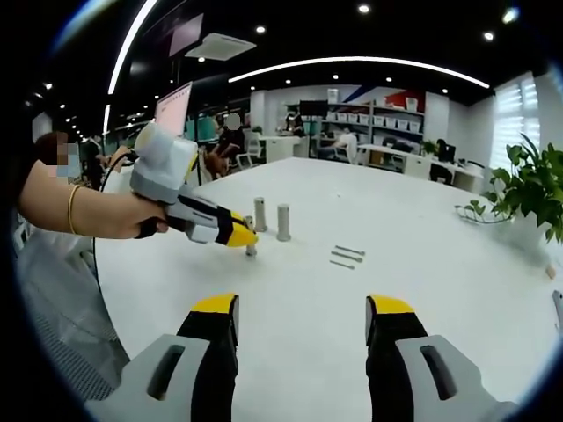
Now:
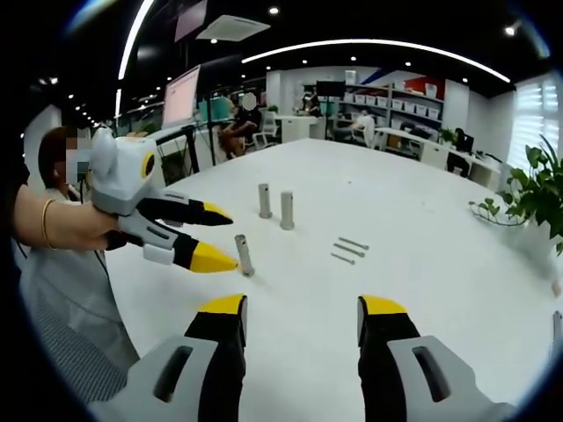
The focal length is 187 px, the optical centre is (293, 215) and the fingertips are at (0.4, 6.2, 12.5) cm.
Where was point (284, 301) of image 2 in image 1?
[288, 306]
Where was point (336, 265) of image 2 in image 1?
[335, 270]
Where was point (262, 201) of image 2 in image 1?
[258, 215]
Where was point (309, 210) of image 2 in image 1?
[303, 223]
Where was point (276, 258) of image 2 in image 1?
[276, 268]
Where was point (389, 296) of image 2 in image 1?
[396, 296]
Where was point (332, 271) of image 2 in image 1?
[331, 277]
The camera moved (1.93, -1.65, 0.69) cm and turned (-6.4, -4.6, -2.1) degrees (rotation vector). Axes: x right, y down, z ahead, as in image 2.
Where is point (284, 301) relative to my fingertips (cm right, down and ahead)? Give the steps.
Match in image 1: (288, 306)
Lens distortion: too large to triangulate
Estimated depth ≈ 20.6 cm
Right of the camera ≈ -1.0 cm
Down from the camera ≈ 10.2 cm
Offset = (right, down, depth) − fingertips = (-1.0, 10.2, 20.6) − (0.4, 6.2, 12.5) = (-1.4, 4.0, 8.1) cm
Between the fingers? no
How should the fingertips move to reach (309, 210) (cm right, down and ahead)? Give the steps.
Match in image 1: (303, 223)
Lens distortion: small
Without the rotation = (303, 223) rotated by (6.4, 4.6, 2.1) degrees = (318, 203)
Disparity in x = 318 − 309 = 9 px, too small to triangulate
Estimated depth ≈ 37.8 cm
Right of the camera = (x − centre x) × depth ÷ focal length = (309 − 293) × 37.8 ÷ 187 = 3.2 cm
Down from the camera = (y − centre y) × depth ÷ focal length = (210 − 215) × 37.8 ÷ 187 = -1.0 cm
Offset = (right, down, depth) − fingertips = (3.2, -1.0, 37.8) − (0.4, 6.2, 12.5) = (2.8, -7.2, 25.3) cm
Between the fingers? no
